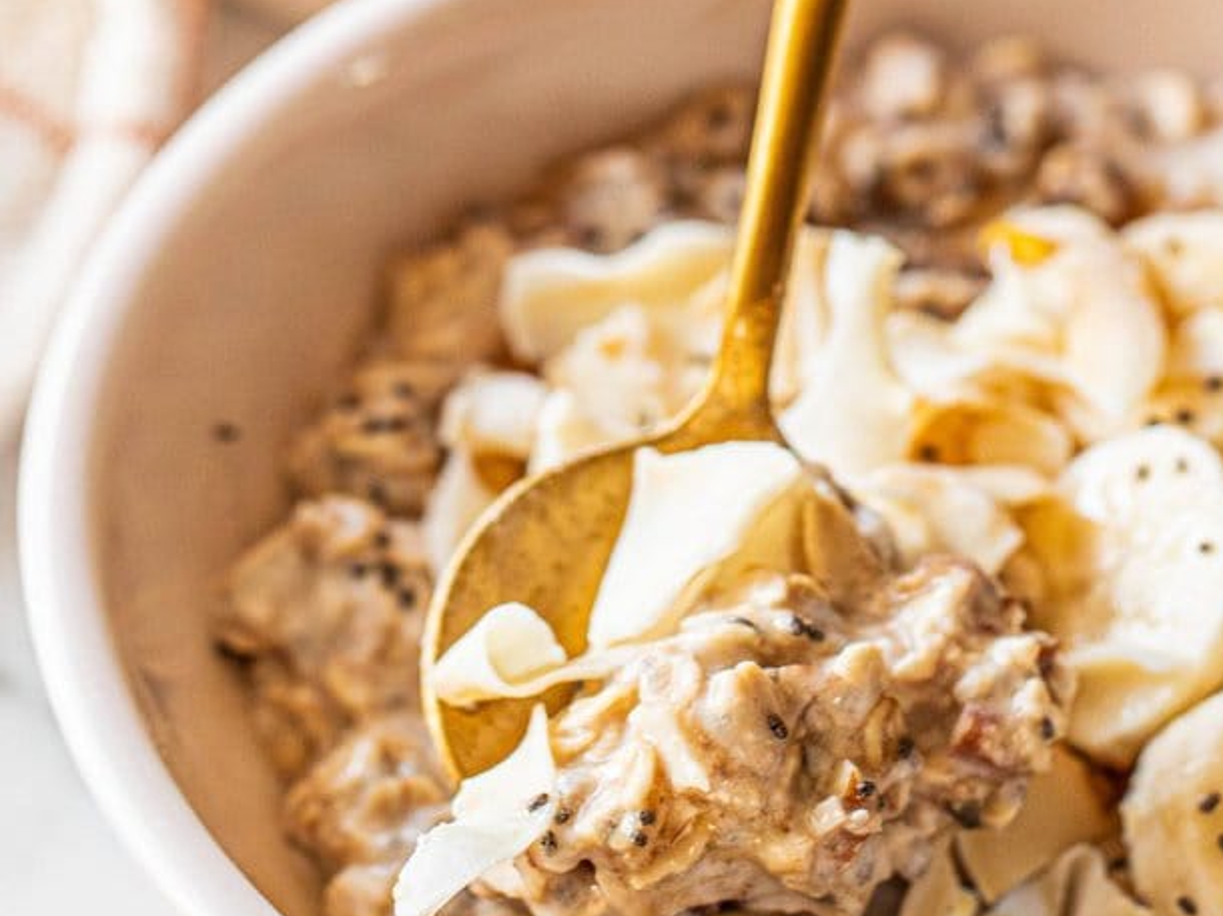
the depth at the coconut flake at (1051, 325)?

about 0.361 metres

Can you tell how far the surface at (516, 622) is from the camera?

about 0.325 metres

camera to the overnight oats at (1093, 654) distance pls

about 0.338 metres

Does the surface at (347, 221) lie farther from the camera than the surface at (923, 636)?

yes

How distant is the overnight oats at (1093, 654) from the coconut flake at (1051, 325)?

about 0.033 metres

How far away from the viewer does the surface at (1103, 628) sit?

about 0.341 metres

If you measured straight from the surface at (1103, 628) to the surface at (347, 221) with a ruler, what would you get?

about 0.075 metres

